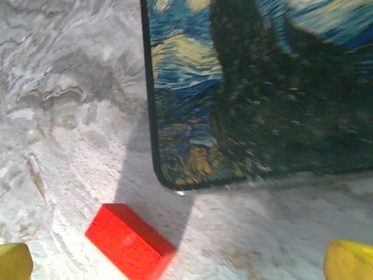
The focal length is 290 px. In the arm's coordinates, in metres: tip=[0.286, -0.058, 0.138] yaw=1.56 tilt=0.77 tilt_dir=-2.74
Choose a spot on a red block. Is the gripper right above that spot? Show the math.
Red block: pixel (129, 244)
Where the gripper would land: (240, 238)
Error right in the picture: about -0.071 m
Error up in the picture: about -0.004 m
Picture right, in the arm's axes = (cos(yaw), sin(yaw)) = (cos(1.56), sin(1.56)) = (0.011, 1.000)
Picture up, in the arm's axes = (-sin(yaw), cos(yaw)) = (-1.000, 0.011)
Move = error right * picture right + error up * picture up = -0.071 * (0.011, 1.000) + (-0.004) * (-1.000, 0.011) = (0.003, -0.071) m
Target = tip + move = (0.286, -0.058) + (0.003, -0.071) = (0.289, -0.129) m
Distance to move = sqrt(0.003^2 + (-0.071)^2) = 0.071 m
Lined up (within 0.02 m)? 0.071 >= 0.02, so no
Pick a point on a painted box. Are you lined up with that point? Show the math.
Painted box: pixel (272, 74)
Where the gripper would land: (240, 238)
Error right in the picture: about 0.034 m
Error up in the picture: about 0.075 m
Picture right, in the arm's axes = (cos(yaw), sin(yaw)) = (cos(1.56), sin(1.56)) = (0.011, 1.000)
Picture up, in the arm's axes = (-sin(yaw), cos(yaw)) = (-1.000, 0.011)
Move = error right * picture right + error up * picture up = 0.034 * (0.011, 1.000) + 0.075 * (-1.000, 0.011) = (-0.075, 0.035) m
Target = tip + move = (0.286, -0.058) + (-0.075, 0.035) = (0.211, -0.023) m
Distance to move = sqrt((-0.075)^2 + 0.035^2) = 0.083 m
Lined up (within 0.02 m)? 0.083 >= 0.02, so no
